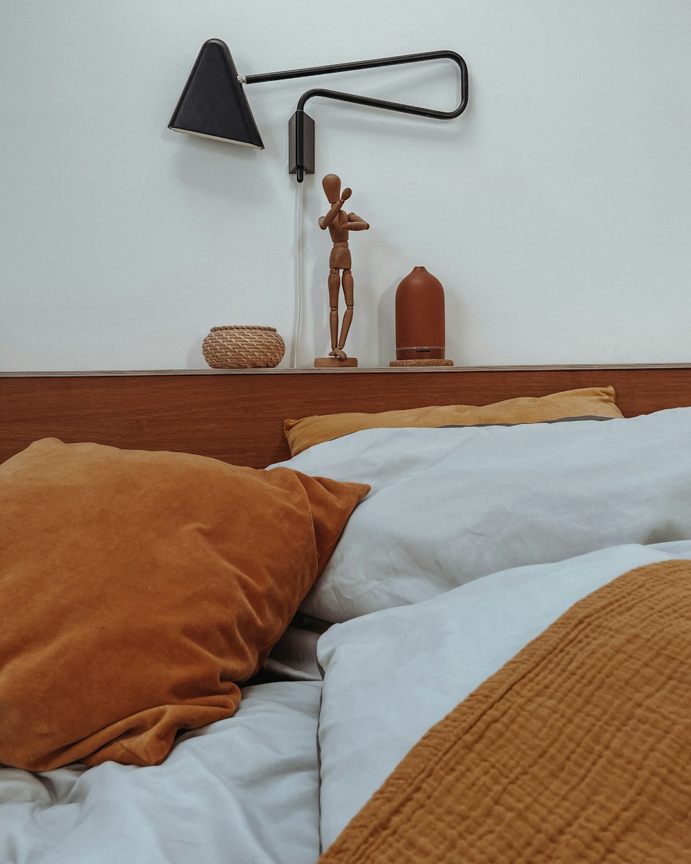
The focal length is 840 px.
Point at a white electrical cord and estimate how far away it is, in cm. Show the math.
Position in the image: (297, 275)
Endpoints: (294, 368), (300, 183)
Size in pixels = √((300 − 294)² + (368 − 183)²) = 185 px
True size ≈ 33.9 cm
Distance from the camera = focal length × true size / size in pixels = 840 × 33.9 / 185 = 153.9 cm
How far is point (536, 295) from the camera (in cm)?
155.4
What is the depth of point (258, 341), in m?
1.363
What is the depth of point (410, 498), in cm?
94.3
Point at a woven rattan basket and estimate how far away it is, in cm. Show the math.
Position in the image: (242, 348)
Endpoints: (201, 348), (285, 346)
Size in pixels = √((285 − 201)² + (348 − 346)²) = 84 px
True size ≈ 13.6 cm
Distance from the camera = focal length × true size / size in pixels = 840 × 13.6 / 84 = 136.0 cm
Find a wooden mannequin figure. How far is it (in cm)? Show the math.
Position in the image: (338, 270)
Endpoints: (338, 177), (341, 367)
Size in pixels = √((341 − 338)² + (367 − 177)²) = 190 px
True size ≈ 32.6 cm
Distance from the camera = focal length × true size / size in pixels = 840 × 32.6 / 190 = 144.1 cm
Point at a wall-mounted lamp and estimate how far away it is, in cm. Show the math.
Position in the image: (238, 124)
Endpoints: (176, 106), (466, 90)
Size in pixels = √((466 − 176)² + (106 − 90)²) = 290 px
True size ≈ 50.8 cm
Distance from the camera = focal length × true size / size in pixels = 840 × 50.8 / 290 = 147.1 cm
